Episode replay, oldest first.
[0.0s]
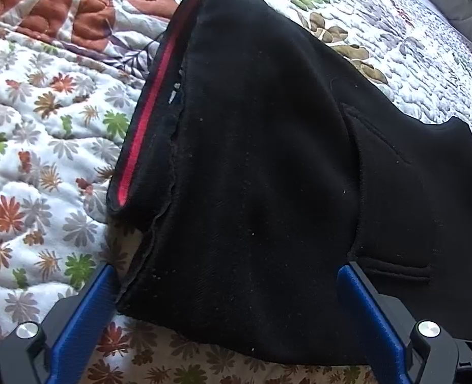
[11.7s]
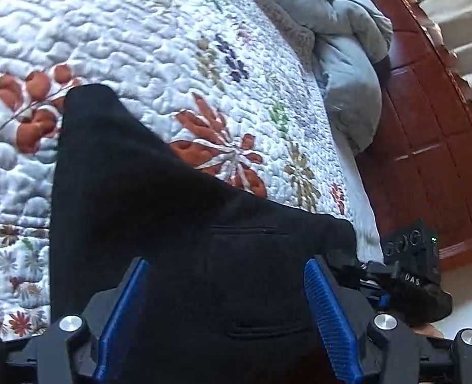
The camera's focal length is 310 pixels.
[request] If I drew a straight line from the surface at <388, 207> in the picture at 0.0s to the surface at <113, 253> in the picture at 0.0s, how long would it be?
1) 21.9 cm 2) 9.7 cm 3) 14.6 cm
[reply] 3
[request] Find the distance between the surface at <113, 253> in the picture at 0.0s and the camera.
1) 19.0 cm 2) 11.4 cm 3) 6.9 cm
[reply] 2
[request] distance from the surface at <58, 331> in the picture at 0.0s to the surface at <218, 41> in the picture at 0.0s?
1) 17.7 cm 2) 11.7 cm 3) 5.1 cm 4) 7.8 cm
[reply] 2
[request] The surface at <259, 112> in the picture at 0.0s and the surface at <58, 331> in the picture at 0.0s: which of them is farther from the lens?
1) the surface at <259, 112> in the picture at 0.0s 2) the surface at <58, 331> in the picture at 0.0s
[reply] 1
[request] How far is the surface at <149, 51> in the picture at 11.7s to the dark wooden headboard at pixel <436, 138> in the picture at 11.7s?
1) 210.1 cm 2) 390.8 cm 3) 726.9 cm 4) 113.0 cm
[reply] 4
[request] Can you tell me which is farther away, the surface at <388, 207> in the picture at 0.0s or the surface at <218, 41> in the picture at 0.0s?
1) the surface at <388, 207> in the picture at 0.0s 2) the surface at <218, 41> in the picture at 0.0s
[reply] 1
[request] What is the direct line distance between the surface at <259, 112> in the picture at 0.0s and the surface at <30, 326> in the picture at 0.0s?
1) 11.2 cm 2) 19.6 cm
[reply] 1
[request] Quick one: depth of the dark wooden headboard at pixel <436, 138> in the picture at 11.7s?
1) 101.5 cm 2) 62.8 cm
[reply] 1
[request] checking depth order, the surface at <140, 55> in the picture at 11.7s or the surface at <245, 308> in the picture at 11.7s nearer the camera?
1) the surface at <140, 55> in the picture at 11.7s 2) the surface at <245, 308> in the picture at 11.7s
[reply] 2
